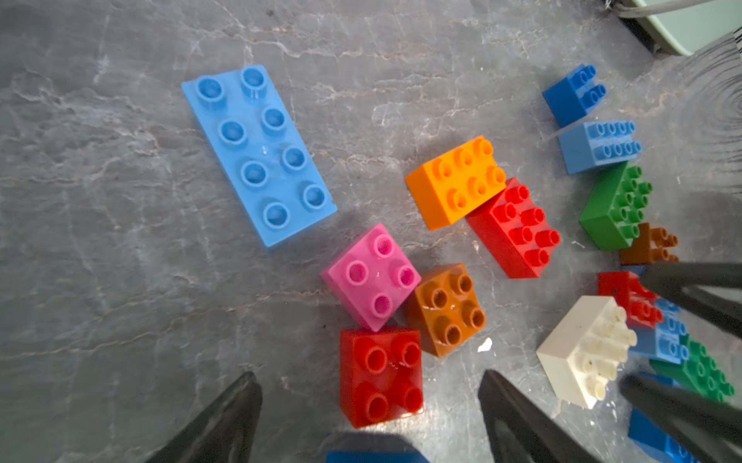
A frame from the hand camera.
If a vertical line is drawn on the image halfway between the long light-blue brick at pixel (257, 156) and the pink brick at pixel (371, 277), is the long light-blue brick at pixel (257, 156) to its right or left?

left

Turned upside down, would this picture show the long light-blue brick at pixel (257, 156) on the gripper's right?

yes

